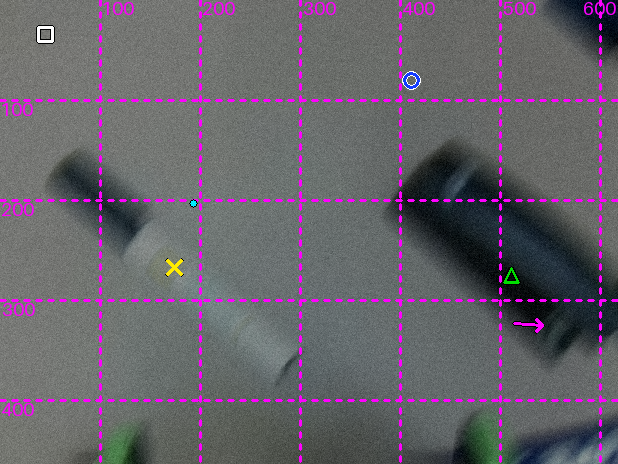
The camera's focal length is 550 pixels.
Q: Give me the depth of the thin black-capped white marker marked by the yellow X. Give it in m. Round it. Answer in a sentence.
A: In camera coordinates, the thin black-capped white marker marked by the yellow X has a depth of 0.24 m.
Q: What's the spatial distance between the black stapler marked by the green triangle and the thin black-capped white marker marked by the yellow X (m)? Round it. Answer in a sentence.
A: The distance of the black stapler marked by the green triangle from the thin black-capped white marker marked by the yellow X is about 0.15 m.
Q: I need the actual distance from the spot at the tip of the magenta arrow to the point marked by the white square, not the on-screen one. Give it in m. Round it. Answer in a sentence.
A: The distance from the spot at the tip of the magenta arrow to the point marked by the white square is 0.30 m.
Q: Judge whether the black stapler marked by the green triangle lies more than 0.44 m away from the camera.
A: no
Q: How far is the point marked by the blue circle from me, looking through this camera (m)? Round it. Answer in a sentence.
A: Measured from the camera, the point marked by the blue circle is 0.29 m away.
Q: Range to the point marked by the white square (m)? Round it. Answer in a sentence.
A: The distance between the lens and the point marked by the white square is 0.26 m.
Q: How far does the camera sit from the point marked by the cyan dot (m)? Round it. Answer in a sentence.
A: The distance from the camera to the point marked by the cyan dot is 0.25 m.
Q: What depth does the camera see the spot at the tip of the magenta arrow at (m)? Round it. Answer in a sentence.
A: The range from the camera to the spot at the tip of the magenta arrow is 0.27 m.
